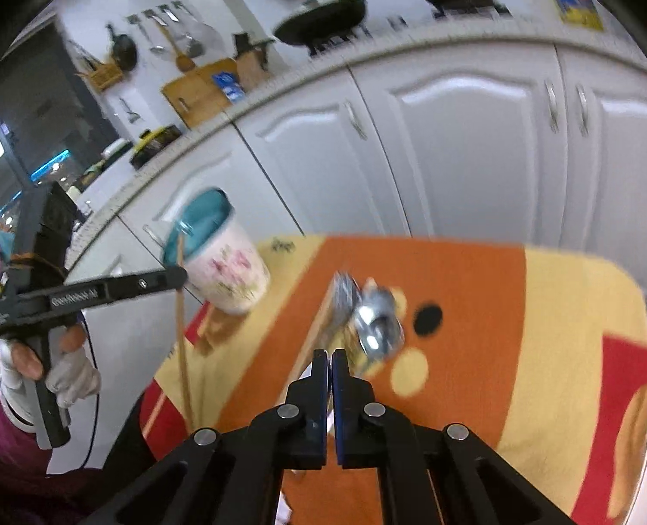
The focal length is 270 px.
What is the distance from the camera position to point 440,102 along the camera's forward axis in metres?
0.436

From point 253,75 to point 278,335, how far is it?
44.21 inches

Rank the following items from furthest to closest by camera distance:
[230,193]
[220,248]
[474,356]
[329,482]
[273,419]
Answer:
1. [230,193]
2. [220,248]
3. [474,356]
4. [329,482]
5. [273,419]

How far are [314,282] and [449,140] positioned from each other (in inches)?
17.48

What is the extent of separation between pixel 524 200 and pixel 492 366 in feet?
1.682

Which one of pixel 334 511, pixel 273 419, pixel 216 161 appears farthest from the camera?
pixel 216 161

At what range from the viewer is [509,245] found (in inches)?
9.15

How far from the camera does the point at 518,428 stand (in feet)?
0.391

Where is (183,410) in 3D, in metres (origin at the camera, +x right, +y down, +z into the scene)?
(-0.175, 0.178, 0.257)

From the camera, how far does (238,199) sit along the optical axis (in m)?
0.821

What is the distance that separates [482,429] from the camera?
133 mm

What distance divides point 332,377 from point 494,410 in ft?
0.453

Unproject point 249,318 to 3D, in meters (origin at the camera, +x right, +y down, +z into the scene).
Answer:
(-0.096, 0.072, 0.330)

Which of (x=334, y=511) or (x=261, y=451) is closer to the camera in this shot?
(x=261, y=451)

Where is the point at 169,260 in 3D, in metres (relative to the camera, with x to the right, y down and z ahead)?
(-0.205, -0.007, 0.312)

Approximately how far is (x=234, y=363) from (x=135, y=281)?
0.168 metres

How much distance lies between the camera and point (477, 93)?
37.6 cm

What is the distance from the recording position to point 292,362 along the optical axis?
251mm

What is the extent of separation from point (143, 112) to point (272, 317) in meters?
1.276

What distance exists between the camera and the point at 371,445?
0.063 m

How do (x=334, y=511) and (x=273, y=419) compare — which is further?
(x=334, y=511)

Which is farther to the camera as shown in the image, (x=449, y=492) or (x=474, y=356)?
(x=474, y=356)

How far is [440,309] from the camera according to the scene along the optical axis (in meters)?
0.223
